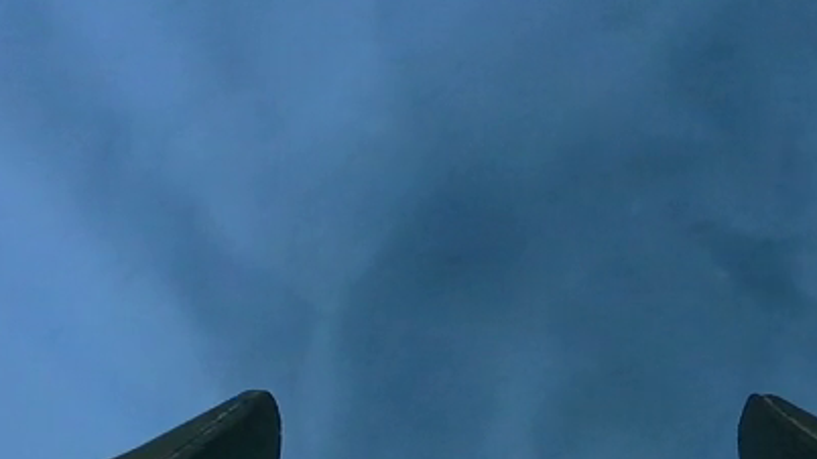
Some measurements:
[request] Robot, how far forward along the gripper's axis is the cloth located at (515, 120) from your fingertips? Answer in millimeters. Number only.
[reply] 54
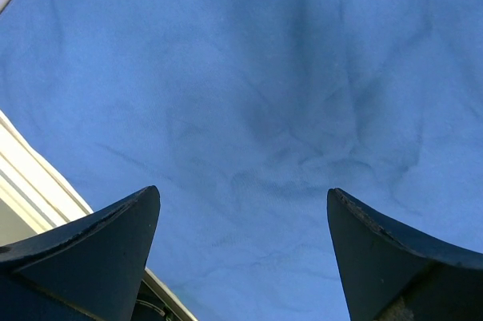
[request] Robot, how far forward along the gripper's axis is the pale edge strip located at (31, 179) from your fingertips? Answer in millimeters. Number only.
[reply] 85
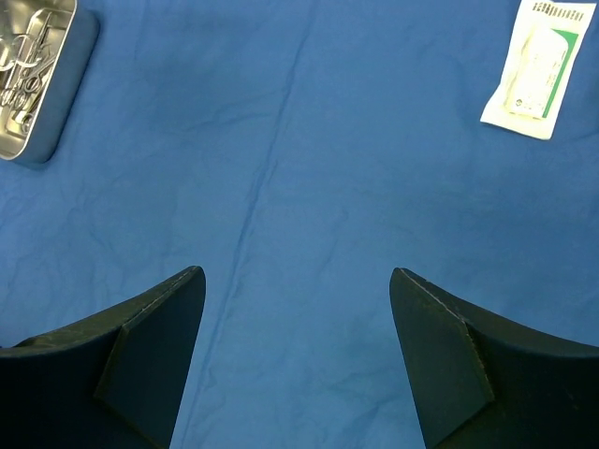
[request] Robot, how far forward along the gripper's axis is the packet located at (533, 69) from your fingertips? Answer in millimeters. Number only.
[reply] 237
